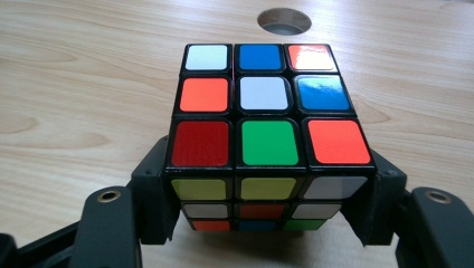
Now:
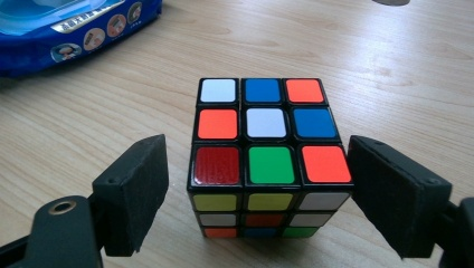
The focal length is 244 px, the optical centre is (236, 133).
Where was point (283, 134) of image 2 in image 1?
moved
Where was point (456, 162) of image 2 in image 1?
out of view
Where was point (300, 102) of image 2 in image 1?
moved
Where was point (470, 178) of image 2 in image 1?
out of view
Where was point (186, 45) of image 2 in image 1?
out of view
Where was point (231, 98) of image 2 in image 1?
moved
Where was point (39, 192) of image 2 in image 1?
out of view
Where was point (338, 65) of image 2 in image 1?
hidden
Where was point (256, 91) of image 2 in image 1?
moved
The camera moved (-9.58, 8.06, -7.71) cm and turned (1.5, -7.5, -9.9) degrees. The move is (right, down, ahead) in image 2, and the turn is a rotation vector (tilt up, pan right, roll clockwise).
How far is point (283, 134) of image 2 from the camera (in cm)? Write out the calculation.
In image 1: it moved, so can't triangulate
Estimated depth ≈ 7.8 cm
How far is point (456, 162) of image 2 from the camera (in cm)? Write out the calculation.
In image 1: out of view, so can't triangulate
Estimated depth ≈ 15.1 cm
